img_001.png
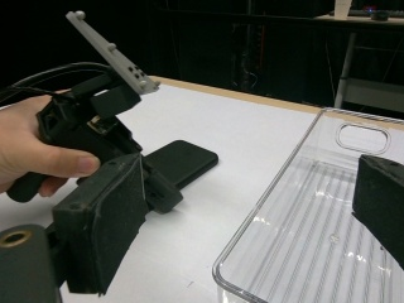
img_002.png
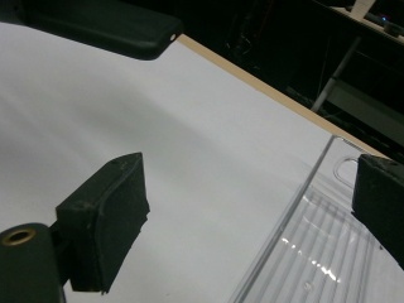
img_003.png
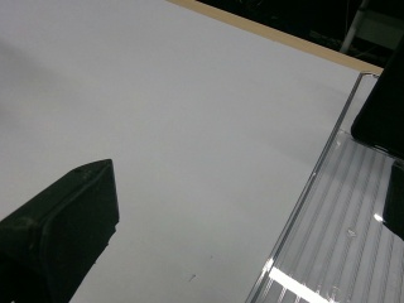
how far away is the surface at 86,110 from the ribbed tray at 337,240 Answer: About 27.1 centimetres.
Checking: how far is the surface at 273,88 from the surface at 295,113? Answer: About 5.1 centimetres.
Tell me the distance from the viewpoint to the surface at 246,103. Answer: About 32.4 centimetres.
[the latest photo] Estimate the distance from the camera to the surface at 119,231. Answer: About 20.8 centimetres.
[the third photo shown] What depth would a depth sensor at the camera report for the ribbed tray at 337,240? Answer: About 20.7 centimetres.
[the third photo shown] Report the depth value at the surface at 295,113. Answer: About 31.6 centimetres.
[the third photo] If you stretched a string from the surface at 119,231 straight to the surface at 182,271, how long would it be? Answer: About 5.6 centimetres.
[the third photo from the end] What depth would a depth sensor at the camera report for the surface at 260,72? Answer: About 210.8 centimetres.
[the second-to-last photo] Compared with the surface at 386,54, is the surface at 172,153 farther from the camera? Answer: No.
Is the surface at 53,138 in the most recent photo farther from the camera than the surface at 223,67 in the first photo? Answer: No.
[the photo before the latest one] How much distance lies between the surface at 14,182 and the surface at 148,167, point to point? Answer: About 10.6 centimetres.
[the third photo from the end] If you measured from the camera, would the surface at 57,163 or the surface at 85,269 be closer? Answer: The surface at 85,269.
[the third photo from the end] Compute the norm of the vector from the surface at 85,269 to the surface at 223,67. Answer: About 174.6 centimetres.
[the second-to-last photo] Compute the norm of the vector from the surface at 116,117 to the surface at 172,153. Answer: About 7.8 centimetres.
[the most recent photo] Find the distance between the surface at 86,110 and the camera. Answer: About 30.0 centimetres.
